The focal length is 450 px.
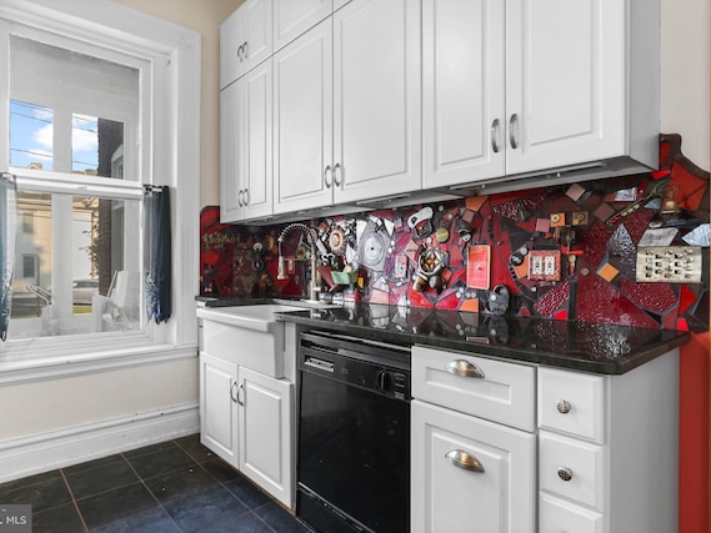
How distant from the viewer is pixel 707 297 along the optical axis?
4.50 feet

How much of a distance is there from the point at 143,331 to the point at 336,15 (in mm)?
2183

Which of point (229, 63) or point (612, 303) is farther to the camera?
point (229, 63)

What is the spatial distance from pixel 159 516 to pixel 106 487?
46 centimetres

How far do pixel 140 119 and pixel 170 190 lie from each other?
48 cm

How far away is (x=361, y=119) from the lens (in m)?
1.97

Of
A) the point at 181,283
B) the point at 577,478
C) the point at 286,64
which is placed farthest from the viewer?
the point at 181,283

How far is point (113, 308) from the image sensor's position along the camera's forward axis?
2.75 m

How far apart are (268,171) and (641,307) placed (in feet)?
6.27

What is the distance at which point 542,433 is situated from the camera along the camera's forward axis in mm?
1124

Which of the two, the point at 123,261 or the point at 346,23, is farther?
the point at 123,261

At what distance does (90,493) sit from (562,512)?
83.8 inches

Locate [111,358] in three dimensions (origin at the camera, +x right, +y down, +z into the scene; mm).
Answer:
(-1445, 548, 2604)

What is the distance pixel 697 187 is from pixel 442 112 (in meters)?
0.84

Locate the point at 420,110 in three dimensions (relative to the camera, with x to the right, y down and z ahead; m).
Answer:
(0.25, -0.61, 1.73)

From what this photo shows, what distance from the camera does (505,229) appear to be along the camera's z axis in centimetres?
188

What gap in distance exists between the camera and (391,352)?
1479 millimetres

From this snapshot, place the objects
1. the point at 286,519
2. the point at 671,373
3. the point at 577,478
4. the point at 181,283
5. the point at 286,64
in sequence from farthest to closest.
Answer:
the point at 181,283 > the point at 286,64 > the point at 286,519 > the point at 671,373 > the point at 577,478

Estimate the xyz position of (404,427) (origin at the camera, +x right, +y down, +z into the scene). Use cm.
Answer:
(16, 52, 144)

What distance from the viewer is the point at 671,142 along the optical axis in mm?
1422

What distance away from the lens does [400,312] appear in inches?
79.4

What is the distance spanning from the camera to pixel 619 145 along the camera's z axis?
1240 millimetres

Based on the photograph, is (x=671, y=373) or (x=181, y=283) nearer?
(x=671, y=373)
